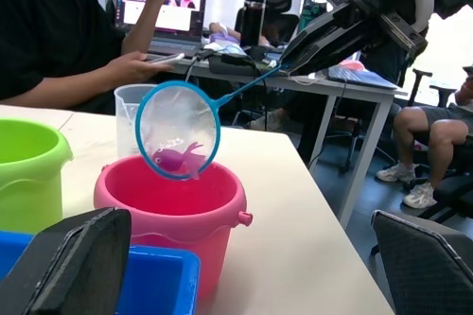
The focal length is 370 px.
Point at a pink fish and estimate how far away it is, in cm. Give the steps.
Position in the image: (173, 162)
Edge pixels: (157, 150), (203, 162)
Size in the image = √((203 - 157)² + (162 - 150)²) = 48 px
True size ≈ 3.9 cm
Distance from the camera = focal length × true size / size in the image = 370 × 3.9 / 48 = 30.1 cm
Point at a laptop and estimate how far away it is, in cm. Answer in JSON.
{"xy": [178, 7], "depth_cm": 137.7}
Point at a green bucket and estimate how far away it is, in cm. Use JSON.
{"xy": [25, 198], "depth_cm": 30.7}
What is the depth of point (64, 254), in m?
0.07
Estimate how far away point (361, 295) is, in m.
0.35
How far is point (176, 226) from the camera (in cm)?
25.3
